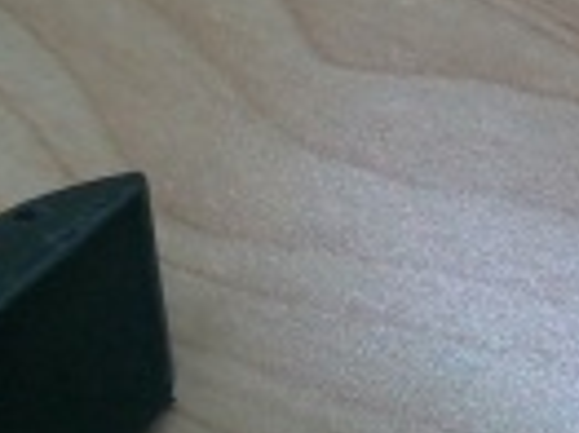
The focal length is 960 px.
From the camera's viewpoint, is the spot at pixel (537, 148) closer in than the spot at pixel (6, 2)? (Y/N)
Y
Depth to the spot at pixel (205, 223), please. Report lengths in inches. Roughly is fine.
4
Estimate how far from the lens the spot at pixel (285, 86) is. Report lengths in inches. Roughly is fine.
5
